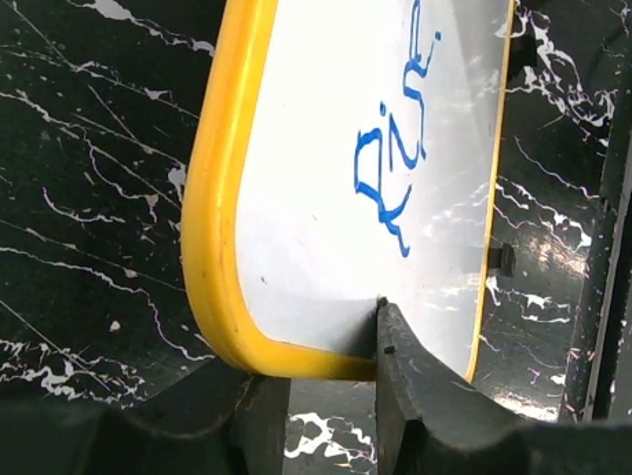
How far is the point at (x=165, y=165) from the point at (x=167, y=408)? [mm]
approximately 227 mm

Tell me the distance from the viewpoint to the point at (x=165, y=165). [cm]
approximately 28.8 cm

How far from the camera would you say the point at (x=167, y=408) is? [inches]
approximately 3.0 in

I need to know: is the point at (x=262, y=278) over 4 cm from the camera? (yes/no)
yes

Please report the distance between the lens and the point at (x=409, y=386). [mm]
approximately 87 mm

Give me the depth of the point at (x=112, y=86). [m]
approximately 0.285 m

